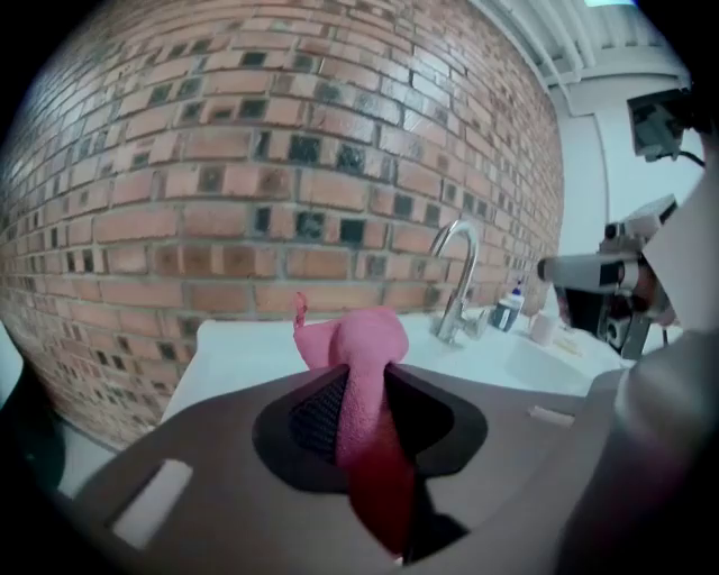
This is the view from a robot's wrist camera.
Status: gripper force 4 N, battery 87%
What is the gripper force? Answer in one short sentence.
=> The gripper force is 4 N.
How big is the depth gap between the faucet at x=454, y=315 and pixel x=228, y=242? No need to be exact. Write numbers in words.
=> thirteen centimetres
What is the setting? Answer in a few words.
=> A sink area with a white countertop.
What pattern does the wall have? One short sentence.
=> The wall has a pattern of reddish bricks with scattered dark ones and grey mortar lines.
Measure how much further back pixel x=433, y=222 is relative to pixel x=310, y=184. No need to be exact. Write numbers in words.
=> ten centimetres
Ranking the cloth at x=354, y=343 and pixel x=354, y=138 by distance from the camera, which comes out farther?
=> pixel x=354, y=138
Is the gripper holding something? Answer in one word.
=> Yes
